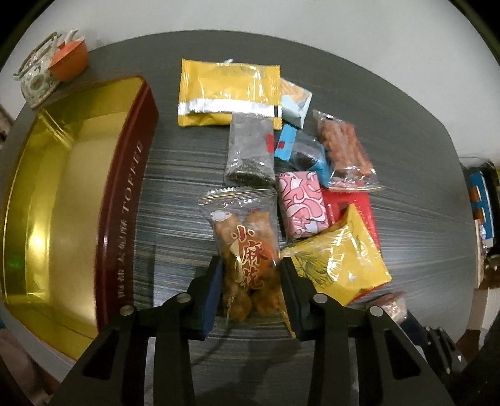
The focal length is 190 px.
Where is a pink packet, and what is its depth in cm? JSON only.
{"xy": [302, 209], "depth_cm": 13.2}
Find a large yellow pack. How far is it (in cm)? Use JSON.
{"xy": [228, 91], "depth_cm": 15.1}
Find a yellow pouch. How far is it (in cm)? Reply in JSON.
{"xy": [337, 259], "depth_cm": 12.3}
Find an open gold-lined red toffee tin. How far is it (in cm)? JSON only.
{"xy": [125, 200], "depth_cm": 11.7}
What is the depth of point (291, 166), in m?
0.151
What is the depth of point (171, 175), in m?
0.152
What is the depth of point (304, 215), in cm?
13.2
